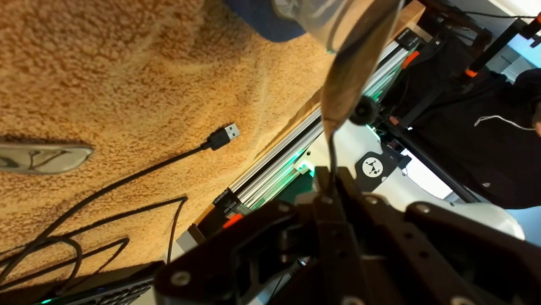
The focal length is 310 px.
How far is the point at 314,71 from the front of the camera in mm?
329

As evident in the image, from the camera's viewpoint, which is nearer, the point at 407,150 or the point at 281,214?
the point at 281,214

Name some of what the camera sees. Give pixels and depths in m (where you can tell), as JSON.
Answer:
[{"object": "silver spoon", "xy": [350, 81]}, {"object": "glass cup", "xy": [319, 19]}, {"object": "USB plug", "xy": [222, 136], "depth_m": 0.270}]

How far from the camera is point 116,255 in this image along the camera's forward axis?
1.064 feet

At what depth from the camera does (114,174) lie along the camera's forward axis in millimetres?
205

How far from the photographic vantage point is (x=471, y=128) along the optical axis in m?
0.987

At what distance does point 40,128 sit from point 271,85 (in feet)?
0.591

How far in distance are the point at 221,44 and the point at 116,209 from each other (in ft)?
0.477

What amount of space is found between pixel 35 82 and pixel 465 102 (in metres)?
1.124

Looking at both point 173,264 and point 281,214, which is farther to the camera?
point 281,214

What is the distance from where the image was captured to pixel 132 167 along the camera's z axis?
21.5cm

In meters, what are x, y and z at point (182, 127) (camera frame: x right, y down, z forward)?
(-0.065, -0.019, 0.222)

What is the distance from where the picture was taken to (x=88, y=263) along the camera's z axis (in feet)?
0.956

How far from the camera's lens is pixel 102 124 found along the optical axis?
161 millimetres

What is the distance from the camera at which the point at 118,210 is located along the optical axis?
9.39 inches

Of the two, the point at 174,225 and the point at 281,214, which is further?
the point at 174,225

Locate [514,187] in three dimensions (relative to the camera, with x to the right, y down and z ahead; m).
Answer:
(0.755, 0.104, 0.972)
